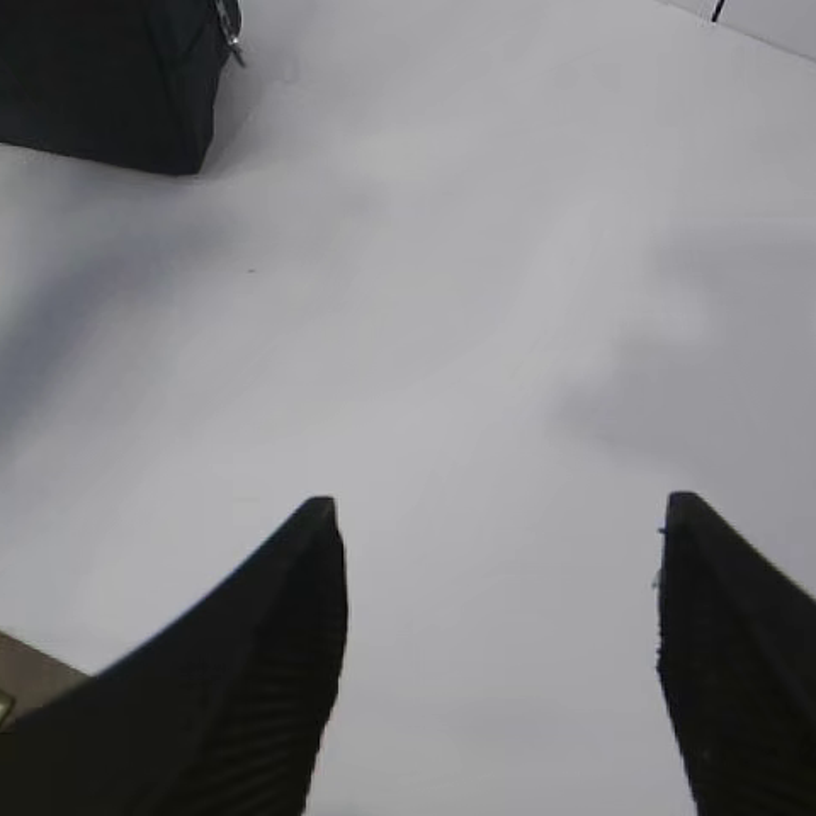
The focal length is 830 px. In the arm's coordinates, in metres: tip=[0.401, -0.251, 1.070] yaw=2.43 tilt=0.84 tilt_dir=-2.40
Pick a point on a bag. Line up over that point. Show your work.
Bag: pixel (102, 80)
Spot straight below the gripper: (409, 684)
Gap right in the image ≈ -0.169 m
Gap up in the image ≈ 0.293 m
Image right, in the arm's axes = (cos(yaw), sin(yaw)) = (cos(2.43), sin(2.43)) = (-0.757, 0.653)
Image up, in the arm's axes = (-sin(yaw), cos(yaw)) = (-0.653, -0.757)
Move = gap right × image right + gap up × image up = -0.169 × (-0.757, 0.653) + 0.293 × (-0.653, -0.757) = (-0.063, -0.332) m
Target = tip + move = (0.401, -0.251) + (-0.063, -0.332) = (0.338, -0.583) m
Distance to move = √((-0.063)² + (-0.332)²) = 0.338 m
Lined up before moving (within 0.02 m)? 0.338 ≥ 0.02, so no
